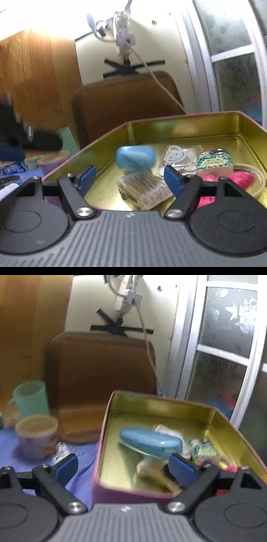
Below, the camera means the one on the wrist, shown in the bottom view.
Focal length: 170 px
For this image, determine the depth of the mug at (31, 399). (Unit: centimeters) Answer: 32.1 centimeters or so.
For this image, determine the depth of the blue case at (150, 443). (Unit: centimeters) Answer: 27.7 centimeters or so.
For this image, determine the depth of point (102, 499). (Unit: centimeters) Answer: 17.2 centimeters or so.
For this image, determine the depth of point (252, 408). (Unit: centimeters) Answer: 42.1 centimeters or so.
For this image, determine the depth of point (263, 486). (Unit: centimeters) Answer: 6.2 centimeters or so.
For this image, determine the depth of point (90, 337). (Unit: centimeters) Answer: 43.2 centimeters or so.
